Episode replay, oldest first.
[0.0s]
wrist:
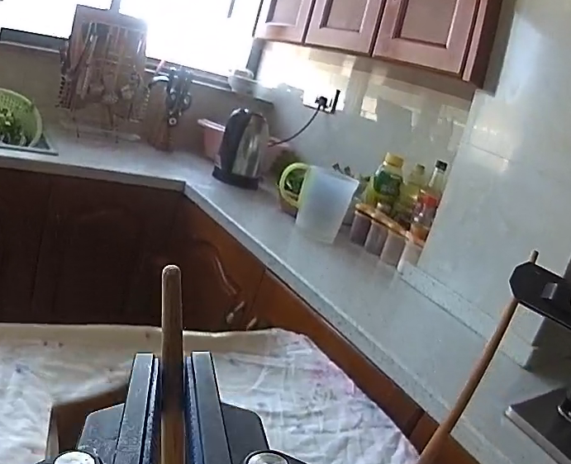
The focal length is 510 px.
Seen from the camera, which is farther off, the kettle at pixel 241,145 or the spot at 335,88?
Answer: The spot at 335,88.
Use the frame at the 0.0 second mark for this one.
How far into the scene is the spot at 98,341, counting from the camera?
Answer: 581 mm.
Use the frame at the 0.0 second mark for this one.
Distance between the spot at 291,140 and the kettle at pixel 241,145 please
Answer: 466 mm.
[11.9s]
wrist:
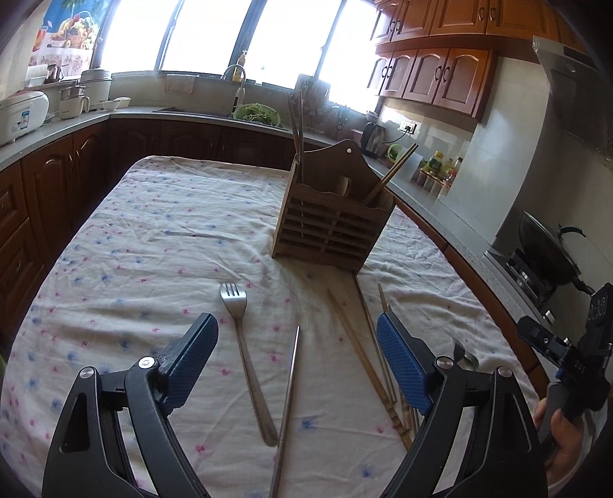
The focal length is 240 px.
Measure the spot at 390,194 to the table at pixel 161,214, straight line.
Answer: 360 mm.
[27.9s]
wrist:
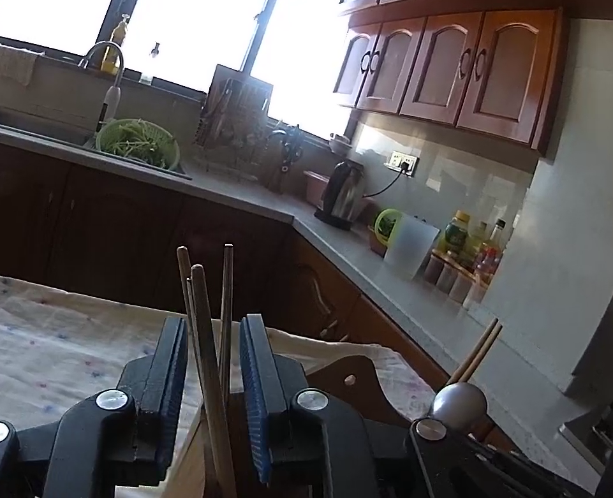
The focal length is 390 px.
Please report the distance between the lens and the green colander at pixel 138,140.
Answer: 1259 mm.
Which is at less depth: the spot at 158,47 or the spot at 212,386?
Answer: The spot at 212,386.
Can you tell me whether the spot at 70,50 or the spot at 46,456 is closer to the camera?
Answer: The spot at 46,456.
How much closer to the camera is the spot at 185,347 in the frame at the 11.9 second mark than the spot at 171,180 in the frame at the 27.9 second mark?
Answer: 1012 mm.
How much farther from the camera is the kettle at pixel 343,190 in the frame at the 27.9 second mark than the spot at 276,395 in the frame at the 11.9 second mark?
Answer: 1232 mm.
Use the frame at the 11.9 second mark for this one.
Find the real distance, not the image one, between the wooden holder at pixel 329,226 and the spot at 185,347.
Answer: 267 mm.
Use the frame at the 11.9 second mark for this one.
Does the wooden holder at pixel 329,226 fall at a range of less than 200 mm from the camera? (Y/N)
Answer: N.
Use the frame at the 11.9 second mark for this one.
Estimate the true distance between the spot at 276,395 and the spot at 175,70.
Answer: 2175 mm.
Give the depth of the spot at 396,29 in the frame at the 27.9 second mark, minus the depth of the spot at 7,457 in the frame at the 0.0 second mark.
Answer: 1050 mm.
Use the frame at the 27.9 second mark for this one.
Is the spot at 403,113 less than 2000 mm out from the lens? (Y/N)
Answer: Y.
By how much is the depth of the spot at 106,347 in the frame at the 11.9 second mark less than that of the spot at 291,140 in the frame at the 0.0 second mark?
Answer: 1777 mm.
